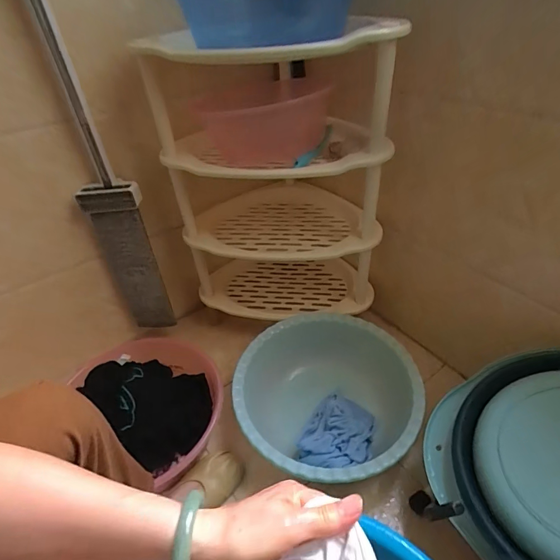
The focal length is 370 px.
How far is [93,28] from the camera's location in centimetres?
61.4

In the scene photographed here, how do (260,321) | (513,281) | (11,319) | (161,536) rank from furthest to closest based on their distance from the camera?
(260,321), (11,319), (513,281), (161,536)

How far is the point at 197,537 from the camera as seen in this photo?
0.862 ft

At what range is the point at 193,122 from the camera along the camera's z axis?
2.825 feet

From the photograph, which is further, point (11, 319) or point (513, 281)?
point (11, 319)

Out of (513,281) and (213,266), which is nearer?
(513,281)

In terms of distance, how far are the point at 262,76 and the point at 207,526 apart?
776 millimetres

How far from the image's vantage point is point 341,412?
745mm

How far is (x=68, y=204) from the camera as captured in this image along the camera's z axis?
74.5cm

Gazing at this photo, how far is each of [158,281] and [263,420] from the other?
1.367 ft

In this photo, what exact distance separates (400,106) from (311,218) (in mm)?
378

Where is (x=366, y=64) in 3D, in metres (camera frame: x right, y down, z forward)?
(0.199, -0.494, 0.837)

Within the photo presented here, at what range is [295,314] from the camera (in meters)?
0.950

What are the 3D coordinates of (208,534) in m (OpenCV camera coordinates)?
(-0.052, 0.184, 0.264)

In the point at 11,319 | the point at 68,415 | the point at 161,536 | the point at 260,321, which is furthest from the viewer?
the point at 260,321

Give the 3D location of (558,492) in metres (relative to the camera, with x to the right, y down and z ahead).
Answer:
(0.370, 0.283, 0.485)

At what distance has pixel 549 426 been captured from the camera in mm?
532

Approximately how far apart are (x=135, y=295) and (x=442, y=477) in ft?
2.508

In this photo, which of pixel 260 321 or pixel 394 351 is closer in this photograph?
pixel 394 351

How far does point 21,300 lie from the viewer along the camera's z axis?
79.1cm

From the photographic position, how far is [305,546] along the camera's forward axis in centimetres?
28.0

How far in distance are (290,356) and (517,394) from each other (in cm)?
46.7

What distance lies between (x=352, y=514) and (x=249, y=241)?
67.9cm
